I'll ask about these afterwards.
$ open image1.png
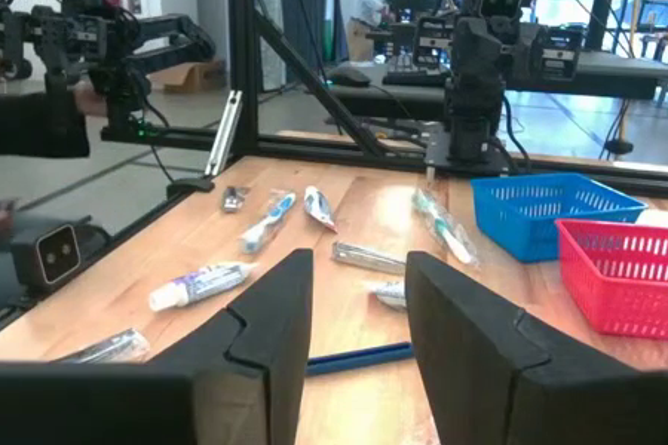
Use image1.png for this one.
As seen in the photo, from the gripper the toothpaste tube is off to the left.
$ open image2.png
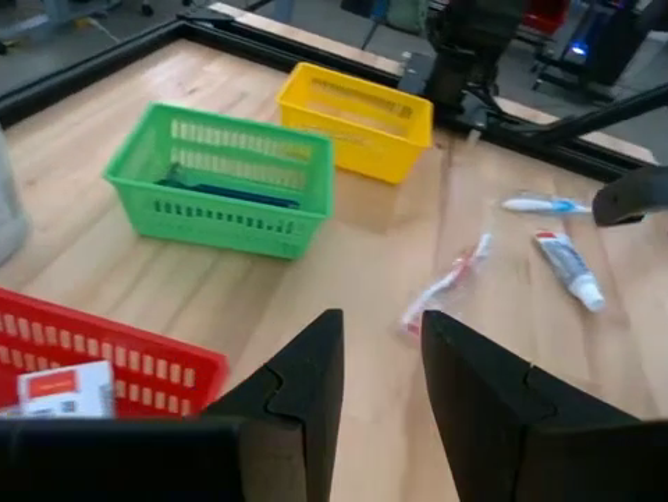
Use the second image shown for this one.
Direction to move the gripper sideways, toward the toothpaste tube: right.
